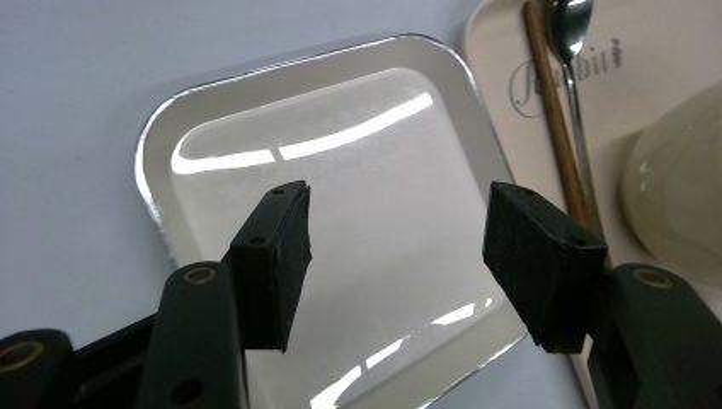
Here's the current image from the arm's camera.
The shiny square metal plate at (358, 171) lies at roughly 6.8 inches from the camera.
The distance from the shiny square metal plate at (358, 171) to the point at (656, 246) is 6.8 inches.
Taking depth into account, the point at (392, 188) and the point at (79, 26) are 5.6 inches apart.
The image puts the point at (79, 26) at a depth of 5.6 inches.
Measured from the camera, the point at (569, 380) is 7.9 inches away.
